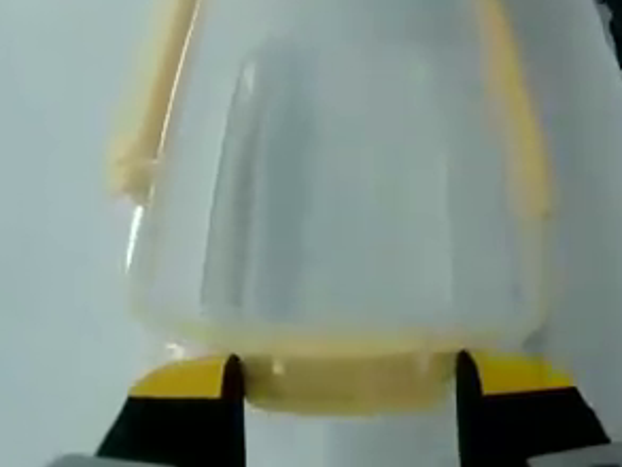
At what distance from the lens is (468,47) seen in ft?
0.831

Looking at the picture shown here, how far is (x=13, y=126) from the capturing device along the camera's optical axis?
0.844 feet

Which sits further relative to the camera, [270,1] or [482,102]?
[270,1]

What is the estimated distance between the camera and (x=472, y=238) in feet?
0.721

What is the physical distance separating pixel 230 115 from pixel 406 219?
0.376 feet

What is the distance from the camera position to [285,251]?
0.222 m

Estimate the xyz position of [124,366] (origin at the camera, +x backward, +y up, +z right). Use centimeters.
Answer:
(-20.9, -7.1, -9.5)

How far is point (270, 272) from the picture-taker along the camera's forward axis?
0.718 feet

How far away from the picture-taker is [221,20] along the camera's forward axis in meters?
0.267

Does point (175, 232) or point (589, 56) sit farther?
point (589, 56)

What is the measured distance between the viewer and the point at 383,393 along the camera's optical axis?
11.9 centimetres

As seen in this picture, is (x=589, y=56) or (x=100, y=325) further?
(x=589, y=56)

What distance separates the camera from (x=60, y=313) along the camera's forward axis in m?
0.218

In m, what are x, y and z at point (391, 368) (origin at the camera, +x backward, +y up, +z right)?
(-0.118, -0.038, 0.021)

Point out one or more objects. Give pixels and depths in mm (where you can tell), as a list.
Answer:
- clear storage box (332, 149)
- yellow latch (342, 376): 119 mm

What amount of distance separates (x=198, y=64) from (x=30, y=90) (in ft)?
0.440

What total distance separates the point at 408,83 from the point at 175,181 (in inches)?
5.73

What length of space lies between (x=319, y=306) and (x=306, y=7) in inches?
7.52
